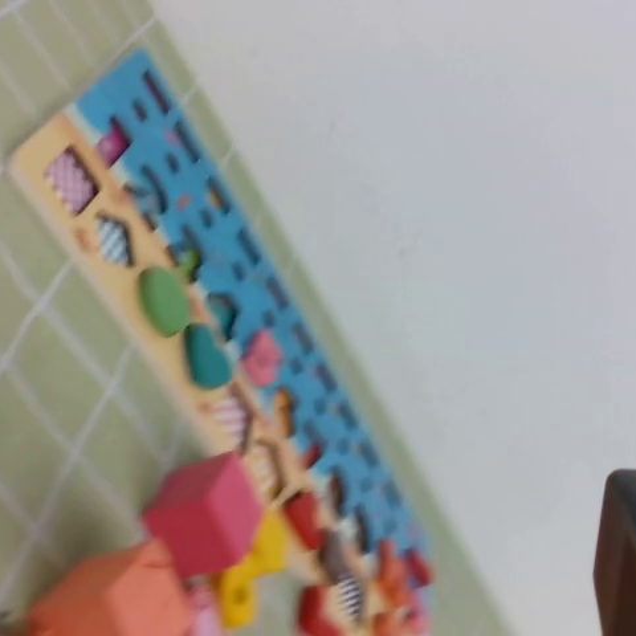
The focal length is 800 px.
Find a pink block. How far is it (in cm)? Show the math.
Position in the image: (204, 513)
Edge pixels: (181, 468), (230, 566)
Size in the image = sqrt((230 - 181)^2 + (566 - 468)^2) = 110 px
Actual size ≈ 5.2 cm
Distance = focal length * actual size / size in the image = 800 * 5.2 / 110 = 37.8 cm
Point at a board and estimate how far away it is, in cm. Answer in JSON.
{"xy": [118, 175], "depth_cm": 42.1}
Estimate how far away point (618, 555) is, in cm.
10.8
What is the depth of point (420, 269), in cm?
65.8
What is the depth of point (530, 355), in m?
0.69
